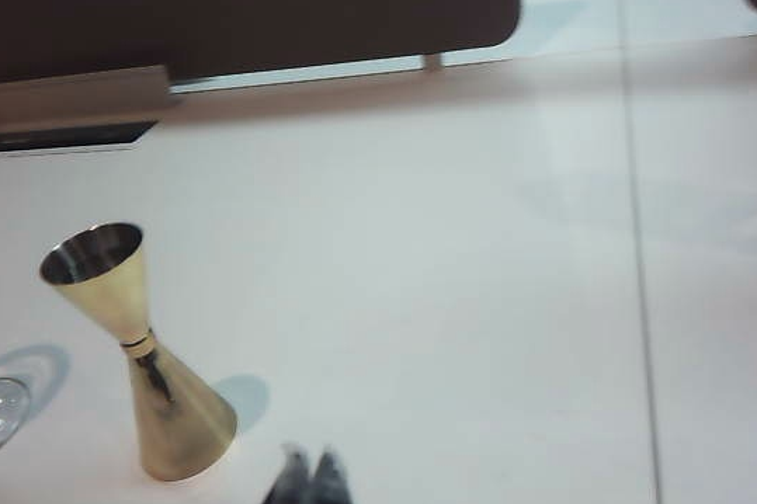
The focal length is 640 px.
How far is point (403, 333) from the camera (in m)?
0.38
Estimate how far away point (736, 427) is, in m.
0.28
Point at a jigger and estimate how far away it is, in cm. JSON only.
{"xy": [187, 416], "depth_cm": 31.6}
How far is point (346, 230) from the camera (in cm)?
48.1
